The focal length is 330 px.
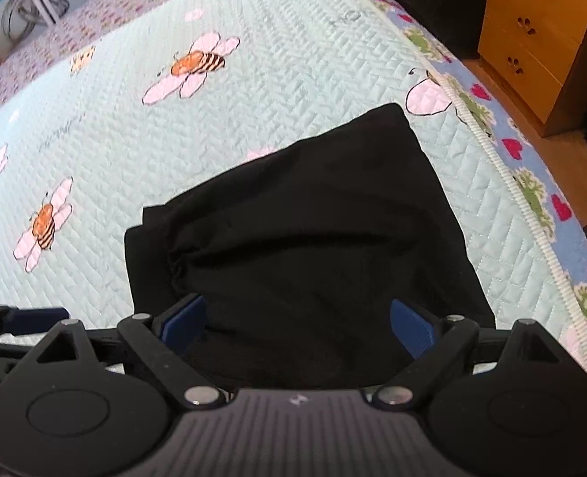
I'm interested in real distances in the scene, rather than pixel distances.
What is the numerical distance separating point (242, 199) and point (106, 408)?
247 millimetres

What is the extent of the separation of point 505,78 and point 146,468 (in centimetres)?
122.4

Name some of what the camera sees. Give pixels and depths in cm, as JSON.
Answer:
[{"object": "mint quilted bedspread", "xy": [278, 66], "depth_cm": 40.0}, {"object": "folded black garment", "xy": [300, 242], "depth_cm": 26.1}]

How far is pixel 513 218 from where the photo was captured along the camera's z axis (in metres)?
0.242

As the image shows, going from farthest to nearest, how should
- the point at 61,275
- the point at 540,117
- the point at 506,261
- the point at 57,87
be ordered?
the point at 540,117 → the point at 57,87 → the point at 61,275 → the point at 506,261

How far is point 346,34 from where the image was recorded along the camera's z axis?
0.404 meters

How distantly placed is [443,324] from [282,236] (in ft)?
0.580

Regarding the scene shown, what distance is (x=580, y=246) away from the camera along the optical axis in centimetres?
24.1

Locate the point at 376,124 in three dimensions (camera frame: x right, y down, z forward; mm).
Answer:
(77, -106, 290)

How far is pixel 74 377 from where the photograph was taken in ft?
0.182

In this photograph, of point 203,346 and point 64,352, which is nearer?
point 64,352

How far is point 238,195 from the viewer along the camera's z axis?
0.287 meters

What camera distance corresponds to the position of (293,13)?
1.510 ft

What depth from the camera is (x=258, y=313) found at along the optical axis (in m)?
0.250

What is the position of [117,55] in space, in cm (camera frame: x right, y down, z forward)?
(-38.3, -38.6, 55.6)

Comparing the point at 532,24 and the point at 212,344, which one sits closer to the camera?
the point at 212,344

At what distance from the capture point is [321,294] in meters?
0.247

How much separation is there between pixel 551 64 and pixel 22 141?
52.81 inches
